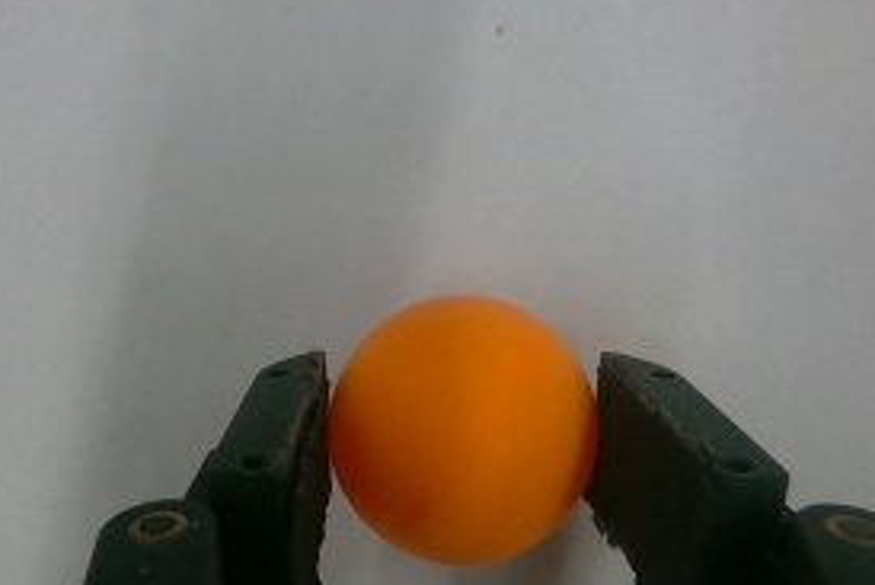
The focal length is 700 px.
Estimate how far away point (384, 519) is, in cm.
9.0
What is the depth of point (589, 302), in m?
0.134
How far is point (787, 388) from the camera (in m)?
0.127
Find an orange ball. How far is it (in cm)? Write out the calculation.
Location: (461, 426)
Endpoints: (463, 298), (463, 564)
Span in the image = 564 - 298 = 266 px
Real span ≈ 3.5 cm
Depth = focal length · real span / span in the image = 700 · 3.5 / 266 = 9.2 cm
